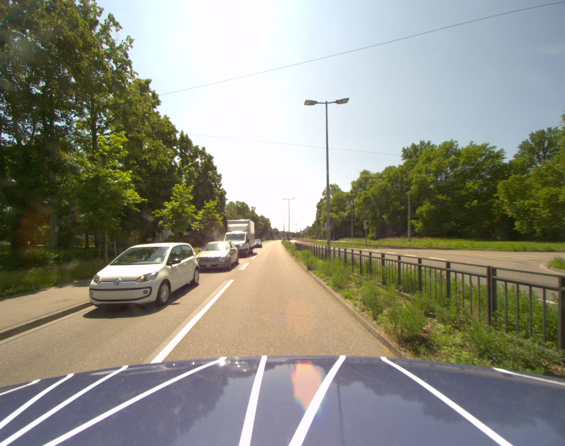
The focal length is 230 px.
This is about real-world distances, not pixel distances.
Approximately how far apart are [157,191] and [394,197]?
2350 inches

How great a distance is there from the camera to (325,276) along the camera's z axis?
7403mm

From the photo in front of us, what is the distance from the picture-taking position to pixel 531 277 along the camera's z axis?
10.1 m

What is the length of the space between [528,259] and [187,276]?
20389 millimetres

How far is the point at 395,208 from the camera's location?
61.7 meters

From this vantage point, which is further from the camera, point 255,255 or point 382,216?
point 382,216

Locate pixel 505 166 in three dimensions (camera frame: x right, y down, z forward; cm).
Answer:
(4720, -1179, 5483)

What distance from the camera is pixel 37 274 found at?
24.6ft

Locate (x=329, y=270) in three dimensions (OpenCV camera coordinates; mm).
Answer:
(1599, 1664, 8132)

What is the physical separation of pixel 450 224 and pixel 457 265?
158 ft

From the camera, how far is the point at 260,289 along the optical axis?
288 inches

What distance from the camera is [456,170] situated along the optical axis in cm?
6279

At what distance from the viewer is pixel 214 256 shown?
10.9m

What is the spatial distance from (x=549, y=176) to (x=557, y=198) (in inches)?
217

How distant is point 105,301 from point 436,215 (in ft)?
202

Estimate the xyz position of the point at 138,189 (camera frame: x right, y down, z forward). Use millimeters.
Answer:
(-12826, -2954, 19825)

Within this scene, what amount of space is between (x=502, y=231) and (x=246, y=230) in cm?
5715

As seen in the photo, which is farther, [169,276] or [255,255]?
[255,255]

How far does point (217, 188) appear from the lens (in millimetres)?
40893

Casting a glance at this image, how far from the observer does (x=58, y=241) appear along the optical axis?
14.0 metres

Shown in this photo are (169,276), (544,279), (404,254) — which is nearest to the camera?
(169,276)

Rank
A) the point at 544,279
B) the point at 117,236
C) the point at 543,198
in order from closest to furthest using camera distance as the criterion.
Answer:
the point at 544,279, the point at 117,236, the point at 543,198
